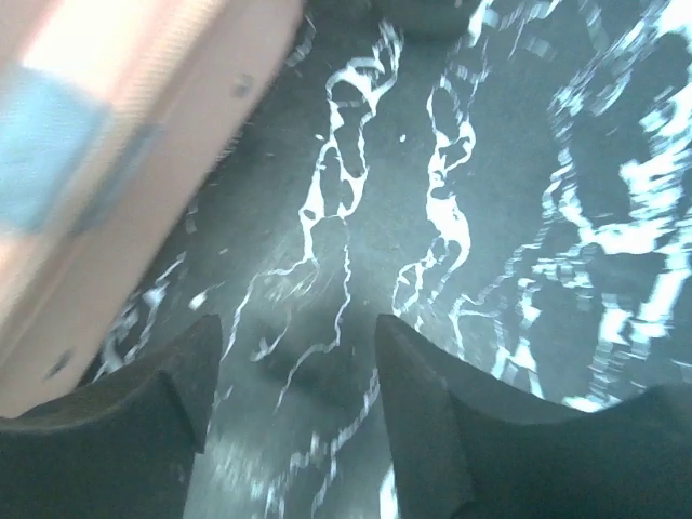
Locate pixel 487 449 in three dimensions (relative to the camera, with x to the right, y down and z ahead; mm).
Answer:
(19, 26, 67)

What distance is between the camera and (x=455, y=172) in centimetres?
22.5

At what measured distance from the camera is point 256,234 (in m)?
0.219

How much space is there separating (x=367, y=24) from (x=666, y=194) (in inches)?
6.31

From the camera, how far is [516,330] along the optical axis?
0.218m

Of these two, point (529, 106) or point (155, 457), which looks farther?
point (529, 106)

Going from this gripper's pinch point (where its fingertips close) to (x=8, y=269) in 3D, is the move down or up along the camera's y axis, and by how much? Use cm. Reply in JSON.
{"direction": "up", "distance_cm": 1.8}

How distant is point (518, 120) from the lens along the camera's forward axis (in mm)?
228

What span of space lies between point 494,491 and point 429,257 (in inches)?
6.29

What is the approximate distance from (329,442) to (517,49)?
0.205m

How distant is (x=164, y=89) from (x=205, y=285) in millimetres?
124

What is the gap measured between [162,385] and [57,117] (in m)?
0.057

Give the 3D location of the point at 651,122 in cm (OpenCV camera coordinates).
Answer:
(14.1, -6.3, 23.0)

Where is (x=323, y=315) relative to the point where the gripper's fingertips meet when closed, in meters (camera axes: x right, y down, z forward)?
(0.005, 0.005, 0.068)

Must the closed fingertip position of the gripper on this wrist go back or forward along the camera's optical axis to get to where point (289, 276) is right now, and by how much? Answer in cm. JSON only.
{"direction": "forward", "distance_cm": 6.9}

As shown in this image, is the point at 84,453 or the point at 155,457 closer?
the point at 84,453

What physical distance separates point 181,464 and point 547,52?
23.6cm

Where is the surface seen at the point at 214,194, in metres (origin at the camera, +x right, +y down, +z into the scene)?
(-0.063, -0.031, 0.220)

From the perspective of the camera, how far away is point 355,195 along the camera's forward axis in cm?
22.2

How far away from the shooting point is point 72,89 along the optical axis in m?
0.086

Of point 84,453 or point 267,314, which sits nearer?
point 84,453

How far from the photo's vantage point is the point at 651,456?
4.2 cm

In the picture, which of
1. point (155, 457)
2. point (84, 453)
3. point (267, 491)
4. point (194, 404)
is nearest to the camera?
point (84, 453)

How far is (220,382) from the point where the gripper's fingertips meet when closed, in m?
0.084

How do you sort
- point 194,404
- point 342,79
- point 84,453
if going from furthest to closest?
point 342,79 → point 194,404 → point 84,453

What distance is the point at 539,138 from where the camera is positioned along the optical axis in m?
0.228

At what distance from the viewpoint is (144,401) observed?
0.081 m
